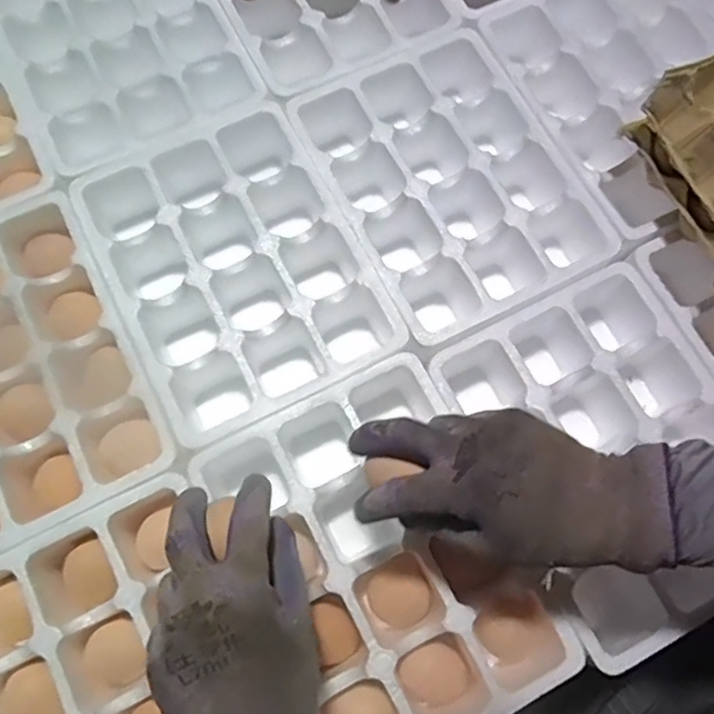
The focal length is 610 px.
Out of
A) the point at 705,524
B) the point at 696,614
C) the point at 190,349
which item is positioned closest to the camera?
the point at 705,524

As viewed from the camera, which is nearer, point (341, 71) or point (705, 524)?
point (705, 524)

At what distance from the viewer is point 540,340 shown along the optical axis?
20.43 inches

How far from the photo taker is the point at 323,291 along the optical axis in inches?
21.43

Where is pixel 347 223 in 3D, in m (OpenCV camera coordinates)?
(-0.008, -0.104, 0.479)

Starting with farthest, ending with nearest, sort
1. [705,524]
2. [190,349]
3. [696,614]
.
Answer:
[190,349] > [696,614] > [705,524]

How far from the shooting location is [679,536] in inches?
11.54

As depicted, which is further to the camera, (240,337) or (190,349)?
(190,349)

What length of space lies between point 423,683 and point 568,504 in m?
0.20

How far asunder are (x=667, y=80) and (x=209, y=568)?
434mm

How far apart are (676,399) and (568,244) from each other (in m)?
0.16

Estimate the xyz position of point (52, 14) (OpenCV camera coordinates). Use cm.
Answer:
(-26.8, -30.2, 53.9)

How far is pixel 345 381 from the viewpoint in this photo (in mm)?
445

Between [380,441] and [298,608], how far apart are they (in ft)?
0.33

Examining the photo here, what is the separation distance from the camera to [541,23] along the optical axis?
1.792ft

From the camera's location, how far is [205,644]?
289 millimetres

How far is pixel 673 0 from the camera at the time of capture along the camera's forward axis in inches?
21.59

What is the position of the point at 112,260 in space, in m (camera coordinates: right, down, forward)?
(-0.188, -0.074, 0.471)

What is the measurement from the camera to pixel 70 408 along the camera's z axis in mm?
436

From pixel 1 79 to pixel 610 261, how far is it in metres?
0.52

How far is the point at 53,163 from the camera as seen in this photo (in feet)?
1.61

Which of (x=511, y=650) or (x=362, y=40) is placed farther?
(x=362, y=40)

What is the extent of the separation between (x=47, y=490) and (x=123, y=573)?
3.68 inches
